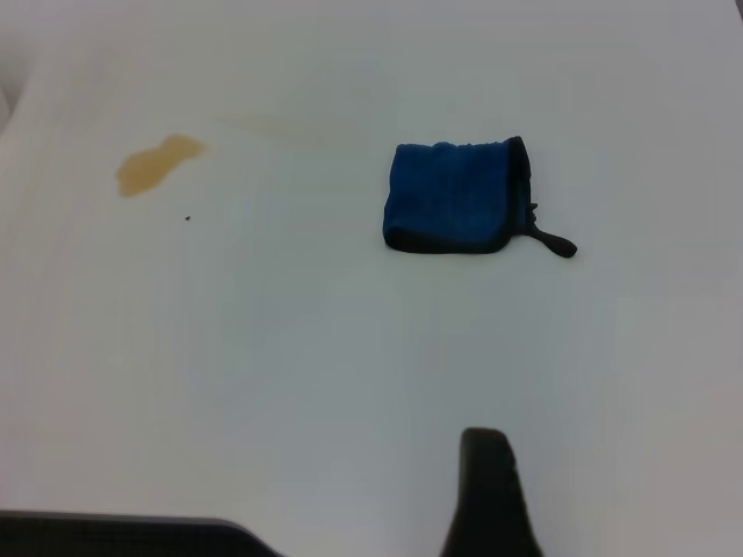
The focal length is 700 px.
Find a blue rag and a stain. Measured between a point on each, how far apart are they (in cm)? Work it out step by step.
Blue rag: at (460, 197), depth ~ 58.4 cm
Stain: at (145, 168), depth ~ 62.7 cm
Offset across the image ~ 27.4 cm
Depth offset = 62.7 - 58.4 = 4.3 cm
Straight-line distance = sqrt(offset across the image**2 + depth offset**2) = sqrt(27.4**2 + 4.3**2) = 27.7 cm
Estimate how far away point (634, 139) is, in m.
0.62
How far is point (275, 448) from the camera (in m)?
0.49
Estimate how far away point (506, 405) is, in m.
0.50
